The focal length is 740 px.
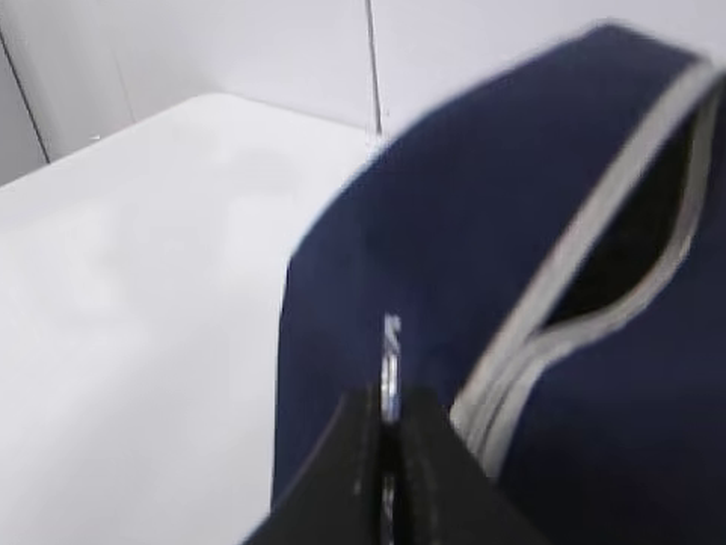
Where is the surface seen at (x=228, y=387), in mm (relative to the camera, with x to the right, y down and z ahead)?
(-81, 69, 451)

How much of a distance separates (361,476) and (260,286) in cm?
45.7

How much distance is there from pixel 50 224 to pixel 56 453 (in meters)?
0.282

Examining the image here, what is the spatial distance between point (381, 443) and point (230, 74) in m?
0.839

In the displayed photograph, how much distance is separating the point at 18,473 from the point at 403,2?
0.491m

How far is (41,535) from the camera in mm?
382

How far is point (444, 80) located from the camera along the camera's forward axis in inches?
26.92

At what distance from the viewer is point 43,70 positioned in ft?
3.831

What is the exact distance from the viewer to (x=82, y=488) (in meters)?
0.402

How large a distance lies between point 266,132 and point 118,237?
21.4 centimetres

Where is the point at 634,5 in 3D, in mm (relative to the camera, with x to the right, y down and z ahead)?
(199, -195, 540)

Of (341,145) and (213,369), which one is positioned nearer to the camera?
(213,369)

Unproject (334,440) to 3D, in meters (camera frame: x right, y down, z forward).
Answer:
(-0.004, 0.022, 0.098)

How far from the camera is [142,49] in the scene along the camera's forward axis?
97.2 centimetres

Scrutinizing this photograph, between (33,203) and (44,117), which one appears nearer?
(33,203)

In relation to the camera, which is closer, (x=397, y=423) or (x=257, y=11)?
(x=397, y=423)

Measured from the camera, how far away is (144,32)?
0.949 meters

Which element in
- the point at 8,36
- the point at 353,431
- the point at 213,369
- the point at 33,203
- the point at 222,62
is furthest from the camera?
the point at 8,36

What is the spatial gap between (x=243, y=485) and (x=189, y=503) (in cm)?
2.8

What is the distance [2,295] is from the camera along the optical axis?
567 mm

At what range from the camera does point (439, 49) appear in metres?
0.671

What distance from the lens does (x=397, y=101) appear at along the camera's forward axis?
0.736 meters

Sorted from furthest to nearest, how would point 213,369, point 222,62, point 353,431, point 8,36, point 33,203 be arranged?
1. point 8,36
2. point 222,62
3. point 33,203
4. point 213,369
5. point 353,431
